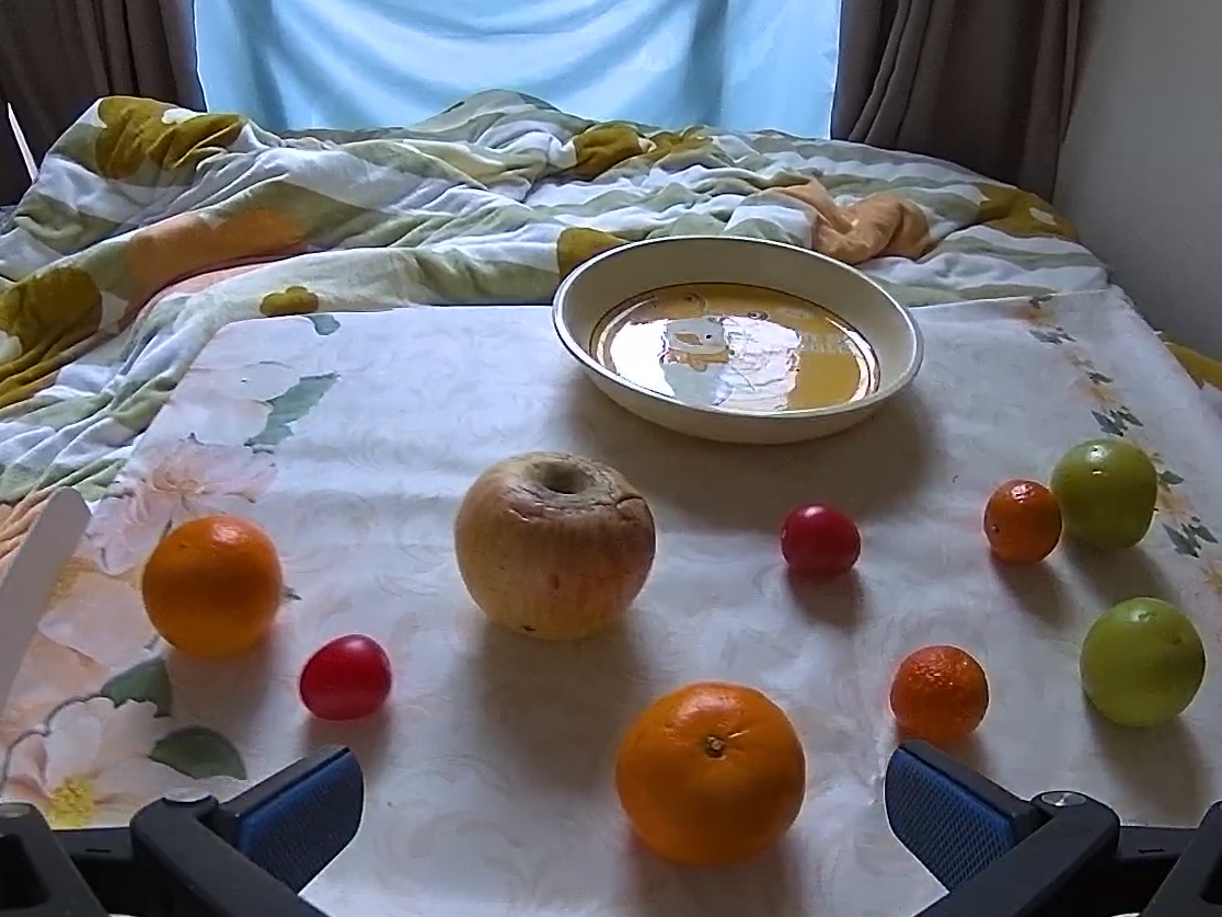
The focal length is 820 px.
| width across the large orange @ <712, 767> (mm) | 55 |
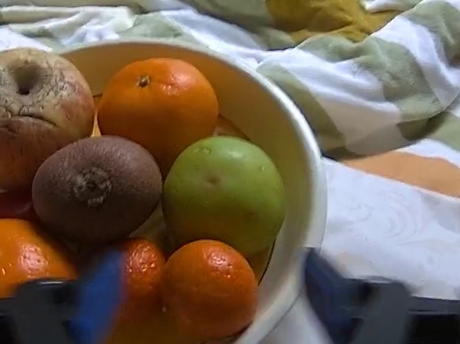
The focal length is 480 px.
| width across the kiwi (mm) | 51 |
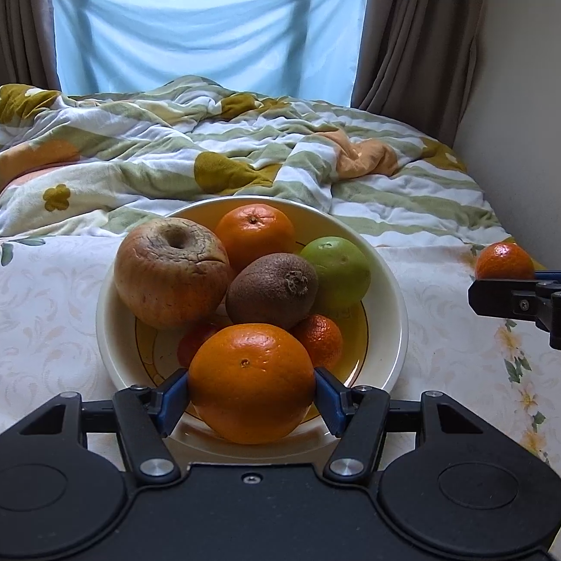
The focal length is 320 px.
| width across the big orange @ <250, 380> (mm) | 53 |
